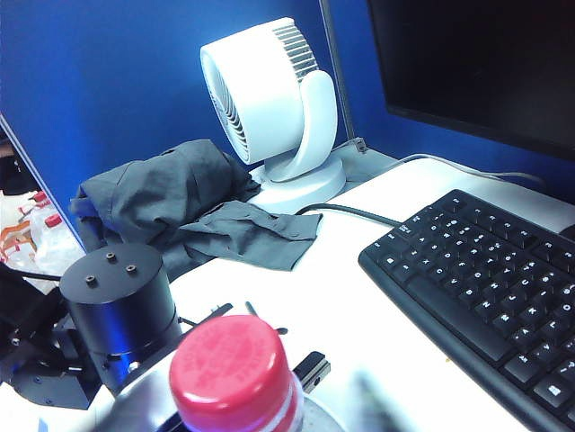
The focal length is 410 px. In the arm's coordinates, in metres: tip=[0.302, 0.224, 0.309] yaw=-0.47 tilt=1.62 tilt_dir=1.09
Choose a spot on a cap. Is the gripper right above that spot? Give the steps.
Cap: at (231, 369)
Where the gripper would land: (271, 414)
Error right in the picture ~ -0.010 m
Error up in the picture ~ 0.009 m
Picture right, in the arm's axes = (cos(yaw), sin(yaw)) = (cos(-0.47), sin(-0.47)) = (0.892, -0.453)
Picture up, in the arm's axes = (-sin(yaw), cos(yaw)) = (0.453, 0.892)
Move = error right * picture right + error up * picture up = -0.010 * (0.892, -0.453) + 0.009 * (0.453, 0.892) = (-0.005, 0.013) m
Target = tip + move = (0.302, 0.224) + (-0.005, 0.013) = (0.297, 0.237) m
Length of the move = sqrt((-0.005)**2 + 0.013**2) = 0.014 m
Lined up (within 0.02 m)? 0.014 < 0.02, so yes
